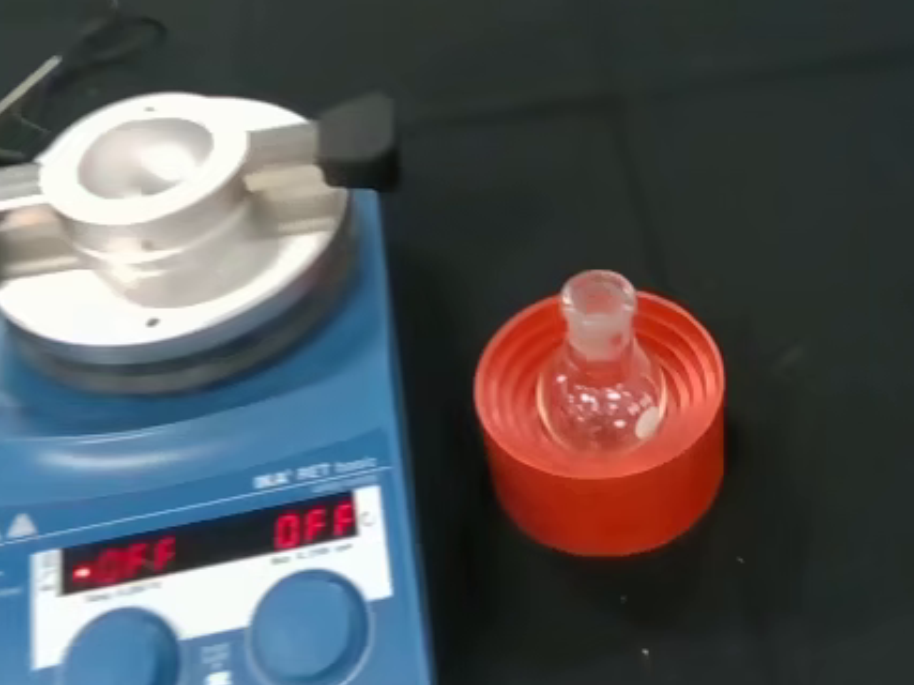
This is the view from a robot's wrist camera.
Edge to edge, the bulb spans 1.5in.
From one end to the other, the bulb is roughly 2.7in.
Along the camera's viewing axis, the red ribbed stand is 18.5in out.
